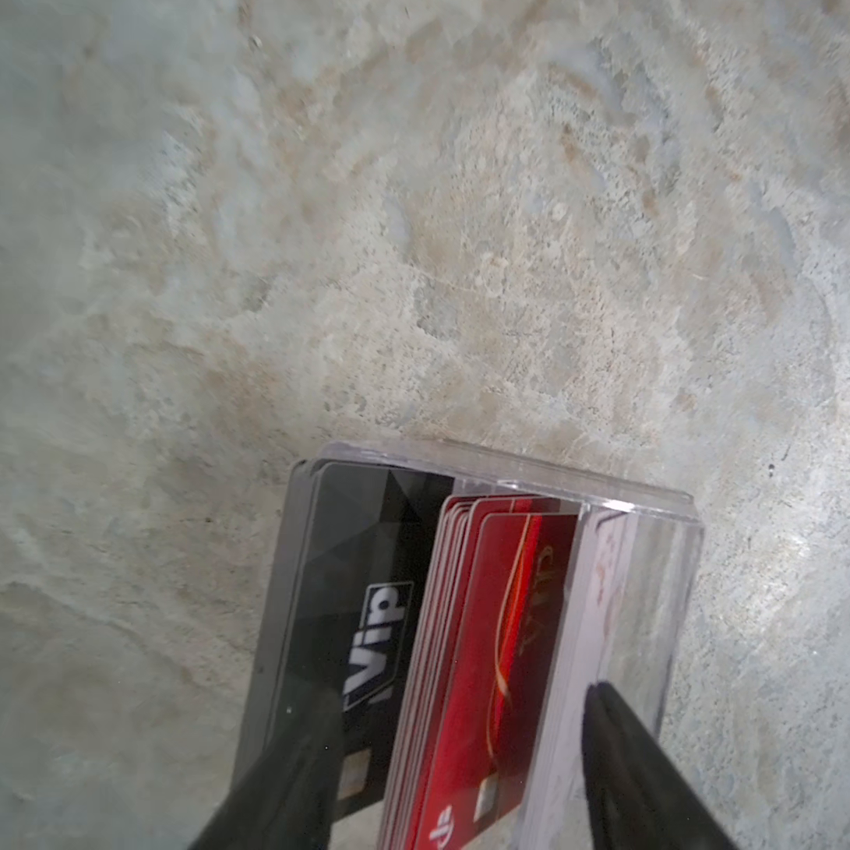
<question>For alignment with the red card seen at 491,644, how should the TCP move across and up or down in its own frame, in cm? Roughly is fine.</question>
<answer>1 cm right, 2 cm down</answer>
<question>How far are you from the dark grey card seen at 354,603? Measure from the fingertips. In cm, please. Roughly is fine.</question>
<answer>4 cm</answer>
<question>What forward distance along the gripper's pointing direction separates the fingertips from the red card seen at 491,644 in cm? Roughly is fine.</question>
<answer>3 cm</answer>
